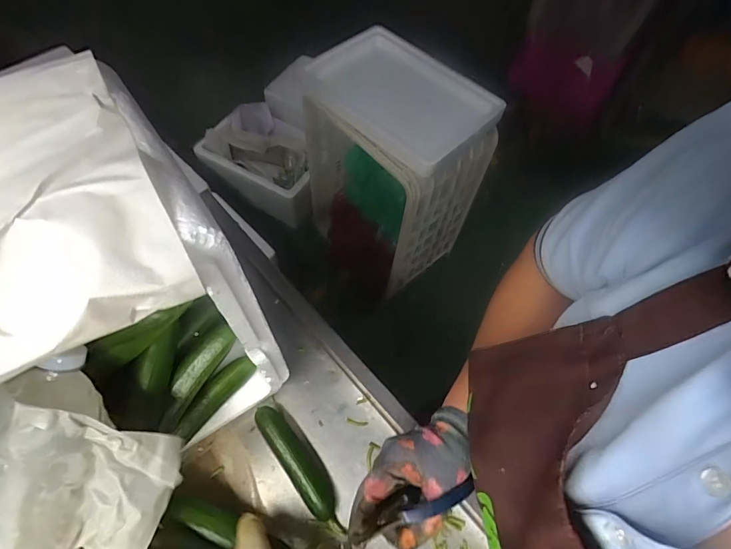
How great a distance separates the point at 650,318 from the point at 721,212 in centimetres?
6.1

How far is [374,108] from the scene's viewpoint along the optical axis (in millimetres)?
981

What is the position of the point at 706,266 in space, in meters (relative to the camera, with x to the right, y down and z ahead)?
(0.167, -0.004, 0.198)

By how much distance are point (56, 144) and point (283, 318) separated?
30.5 cm

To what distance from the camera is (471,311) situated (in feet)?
4.959

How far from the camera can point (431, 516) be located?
308mm

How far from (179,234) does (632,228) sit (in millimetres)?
263

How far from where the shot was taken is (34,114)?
247 millimetres

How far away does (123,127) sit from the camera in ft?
0.808

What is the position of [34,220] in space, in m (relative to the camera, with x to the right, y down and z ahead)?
(-0.163, -0.026, 0.199)

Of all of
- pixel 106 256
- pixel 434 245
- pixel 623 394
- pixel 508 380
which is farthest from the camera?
pixel 434 245

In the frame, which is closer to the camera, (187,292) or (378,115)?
(187,292)

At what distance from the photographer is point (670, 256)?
216 mm

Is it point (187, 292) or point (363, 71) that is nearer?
point (187, 292)

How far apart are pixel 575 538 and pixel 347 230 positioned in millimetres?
1276

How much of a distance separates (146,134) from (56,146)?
0.156 ft

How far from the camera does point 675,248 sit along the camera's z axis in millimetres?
216

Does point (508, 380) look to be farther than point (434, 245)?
No

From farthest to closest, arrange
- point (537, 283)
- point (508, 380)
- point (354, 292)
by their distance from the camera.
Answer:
point (354, 292) → point (537, 283) → point (508, 380)

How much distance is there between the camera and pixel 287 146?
59.69 inches

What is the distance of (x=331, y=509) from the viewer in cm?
40.5

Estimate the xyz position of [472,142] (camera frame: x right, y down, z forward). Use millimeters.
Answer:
(246, -305, 936)

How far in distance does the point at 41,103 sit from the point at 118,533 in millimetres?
302
